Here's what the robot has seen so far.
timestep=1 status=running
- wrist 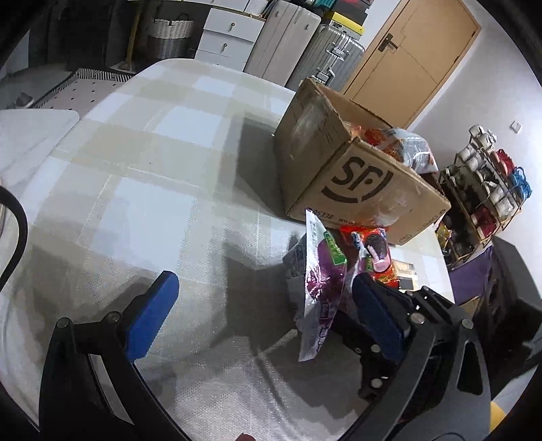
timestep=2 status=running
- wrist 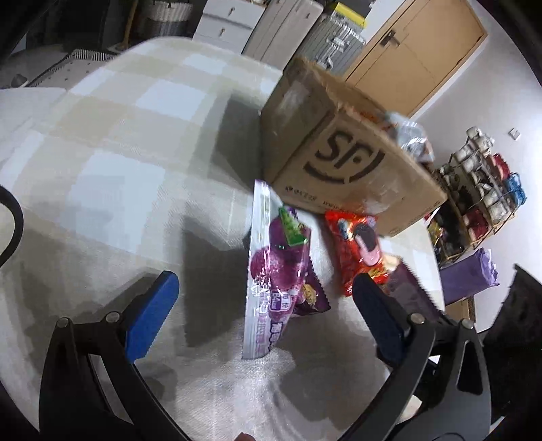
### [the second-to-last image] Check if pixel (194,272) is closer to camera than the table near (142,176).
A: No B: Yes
B: Yes

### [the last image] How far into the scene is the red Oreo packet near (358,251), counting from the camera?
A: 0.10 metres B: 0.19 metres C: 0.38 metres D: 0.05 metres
B: 0.19 metres

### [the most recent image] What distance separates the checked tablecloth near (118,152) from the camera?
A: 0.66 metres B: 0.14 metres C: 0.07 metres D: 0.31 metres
B: 0.14 metres

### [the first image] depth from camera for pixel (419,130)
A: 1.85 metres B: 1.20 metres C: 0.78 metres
A: 1.85 metres

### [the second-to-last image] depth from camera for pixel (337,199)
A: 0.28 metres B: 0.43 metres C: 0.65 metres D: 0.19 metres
D: 0.19 metres

